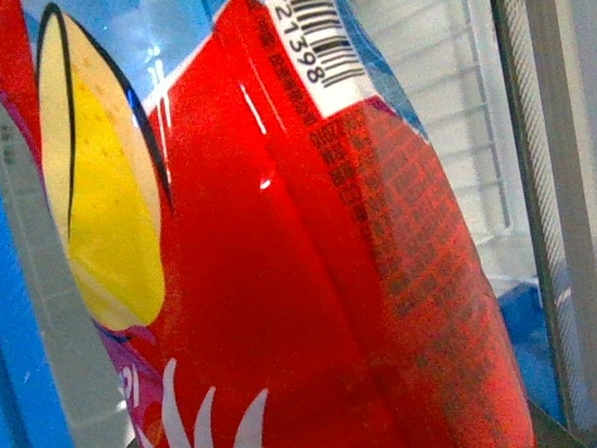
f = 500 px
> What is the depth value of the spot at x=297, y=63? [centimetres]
6.0
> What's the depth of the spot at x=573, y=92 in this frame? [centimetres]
23.3
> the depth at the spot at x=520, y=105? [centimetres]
20.6
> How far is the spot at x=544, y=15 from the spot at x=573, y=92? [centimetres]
3.9
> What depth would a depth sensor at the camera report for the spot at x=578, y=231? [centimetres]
22.9
